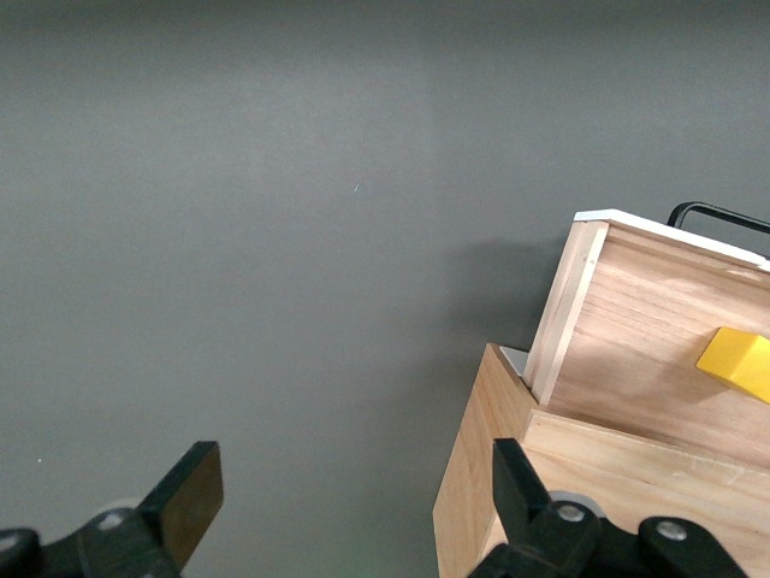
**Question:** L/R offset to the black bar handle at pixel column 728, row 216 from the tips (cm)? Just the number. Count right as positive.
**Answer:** 32.7

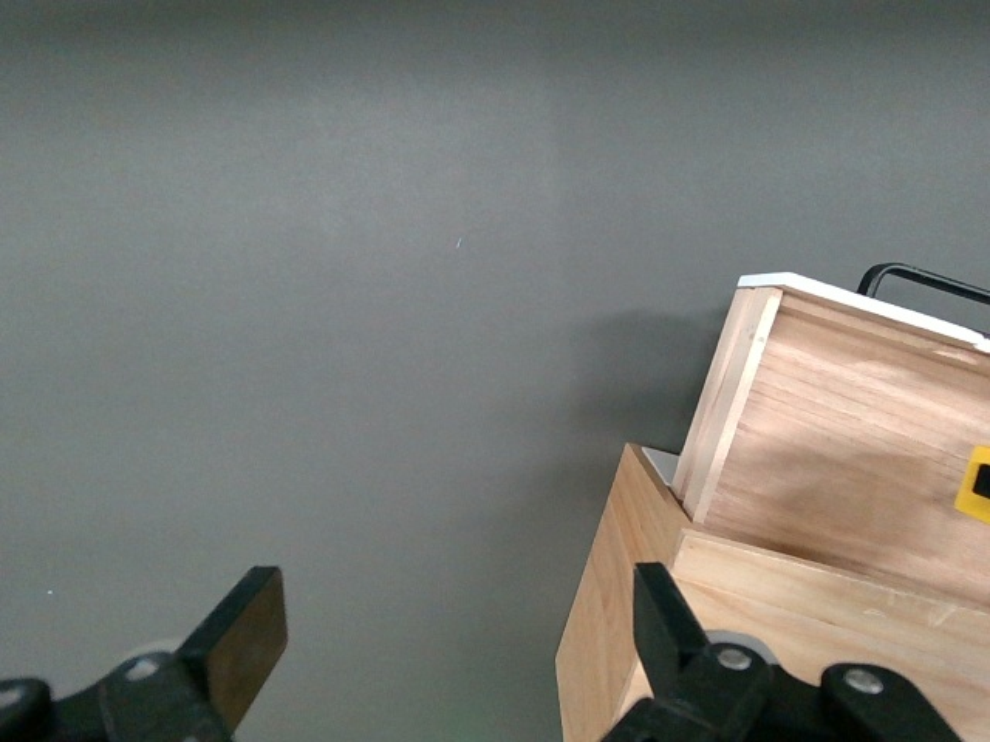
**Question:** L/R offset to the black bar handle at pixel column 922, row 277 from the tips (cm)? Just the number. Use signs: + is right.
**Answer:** 31.5

